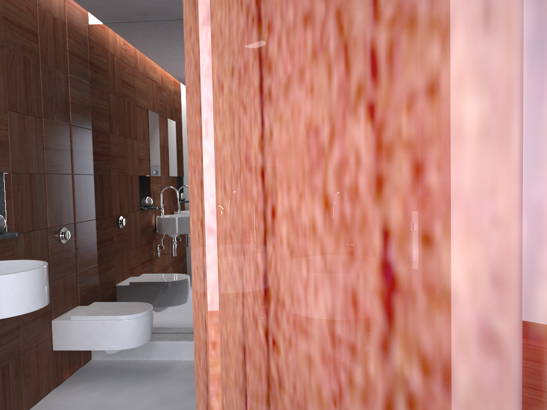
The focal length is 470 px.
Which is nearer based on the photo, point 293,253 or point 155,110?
point 293,253

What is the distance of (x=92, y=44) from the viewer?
3300 mm

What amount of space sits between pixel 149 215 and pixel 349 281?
3.24 m

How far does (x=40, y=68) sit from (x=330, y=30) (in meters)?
2.90

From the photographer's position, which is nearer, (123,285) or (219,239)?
(219,239)

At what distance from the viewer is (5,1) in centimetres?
241

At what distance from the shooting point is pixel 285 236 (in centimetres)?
31

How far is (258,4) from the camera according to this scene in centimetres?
34

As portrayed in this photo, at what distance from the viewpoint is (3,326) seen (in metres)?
2.34

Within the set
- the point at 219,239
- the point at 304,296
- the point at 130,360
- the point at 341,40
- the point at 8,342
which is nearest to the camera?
the point at 341,40

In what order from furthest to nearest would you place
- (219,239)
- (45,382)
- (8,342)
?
(45,382), (8,342), (219,239)

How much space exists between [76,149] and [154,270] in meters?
0.98

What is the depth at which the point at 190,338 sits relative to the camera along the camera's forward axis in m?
3.27

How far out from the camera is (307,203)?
10.9 inches

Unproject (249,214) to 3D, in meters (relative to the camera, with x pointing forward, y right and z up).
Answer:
(0.38, -0.02, -0.01)

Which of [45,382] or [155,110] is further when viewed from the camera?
[155,110]

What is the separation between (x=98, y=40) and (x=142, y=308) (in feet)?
6.12

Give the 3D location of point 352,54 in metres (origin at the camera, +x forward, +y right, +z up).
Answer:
(0.22, 0.04, 0.07)

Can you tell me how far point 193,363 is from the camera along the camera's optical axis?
314 centimetres

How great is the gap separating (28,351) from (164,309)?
0.99 metres

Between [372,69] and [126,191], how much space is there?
3.31 metres

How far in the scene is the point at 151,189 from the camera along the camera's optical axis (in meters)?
3.33

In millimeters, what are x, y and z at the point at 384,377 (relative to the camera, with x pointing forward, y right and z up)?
(209, 49, -76)
